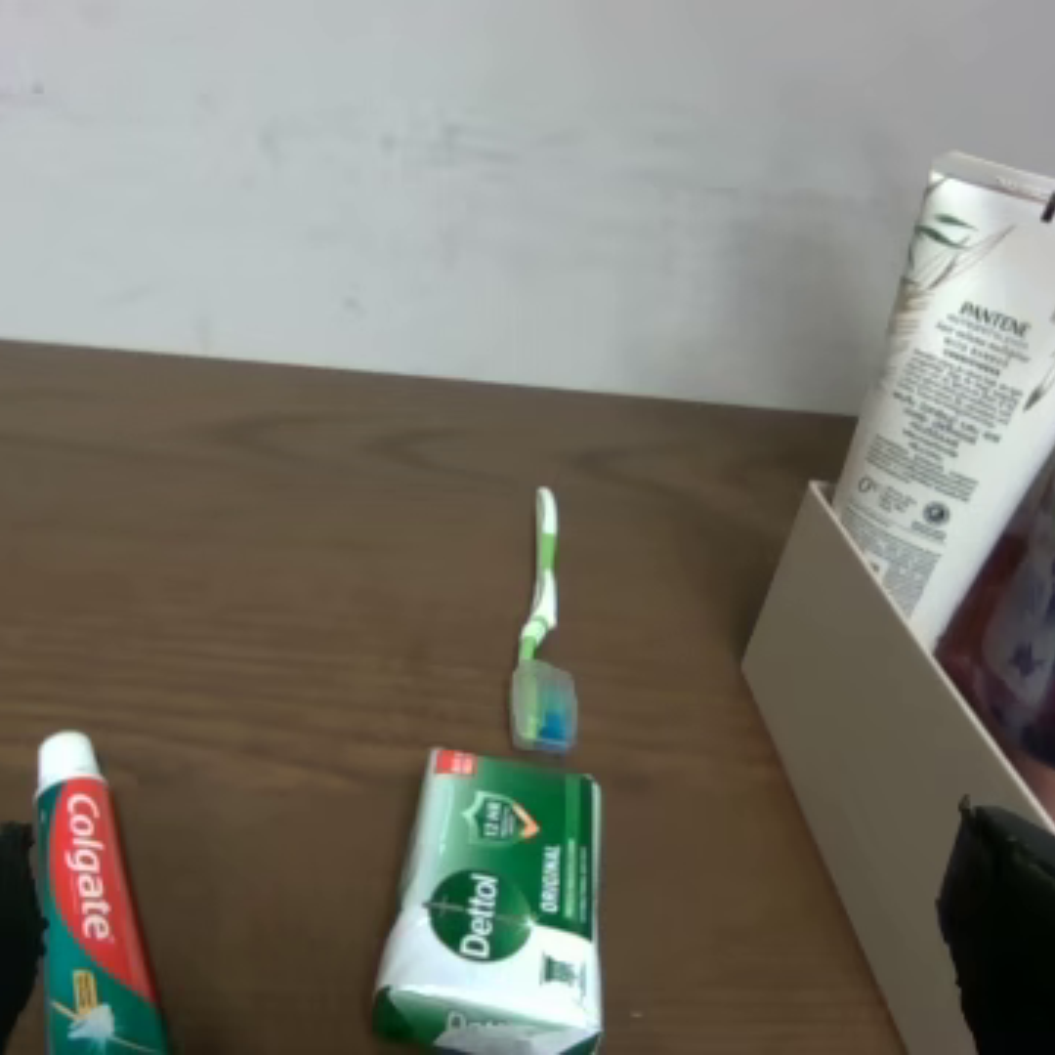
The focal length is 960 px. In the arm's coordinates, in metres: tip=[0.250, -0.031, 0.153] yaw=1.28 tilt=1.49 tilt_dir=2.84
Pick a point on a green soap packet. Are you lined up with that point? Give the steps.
Green soap packet: pixel (487, 986)
Where the gripper would land if lowered straight down: below the picture
Error right in the picture ≈ 0.027 m
Error up in the picture ≈ 0.079 m
Picture right, in the arm's axes = (cos(yaw), sin(yaw)) = (cos(1.28), sin(1.28)) = (0.287, 0.958)
Picture up, in the arm's axes = (-sin(yaw), cos(yaw)) = (-0.958, 0.287)
Move = error right * picture right + error up * picture up = 0.027 * (0.287, 0.958) + 0.079 * (-0.958, 0.287) = (-0.068, 0.049) m
Goal = tip + move = (0.250, -0.031) + (-0.068, 0.049) = (0.182, 0.018) m
Length of the move = sqrt((-0.068)^2 + 0.049^2) = 0.084 m
Lined up (within 0.02 m)? 0.084 >= 0.02, so no
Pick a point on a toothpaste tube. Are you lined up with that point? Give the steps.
Toothpaste tube: pixel (98, 977)
Where the gripper would land if lowered straight down: below the picture
Error right in the picture ≈ -0.068 m
Error up in the picture ≈ 0.079 m
Picture right, in the arm's axes = (cos(yaw), sin(yaw)) = (cos(1.28), sin(1.28)) = (0.287, 0.958)
Picture up, in the arm's axes = (-sin(yaw), cos(yaw)) = (-0.958, 0.287)
Move = error right * picture right + error up * picture up = -0.068 * (0.287, 0.958) + 0.079 * (-0.958, 0.287) = (-0.095, -0.042) m
Goal = tip + move = (0.250, -0.031) + (-0.095, -0.042) = (0.155, -0.073) m
Length of the move = sqrt((-0.095)^2 + (-0.042)^2) = 0.104 m
Lined up (within 0.02 m)? 0.104 >= 0.02, so no
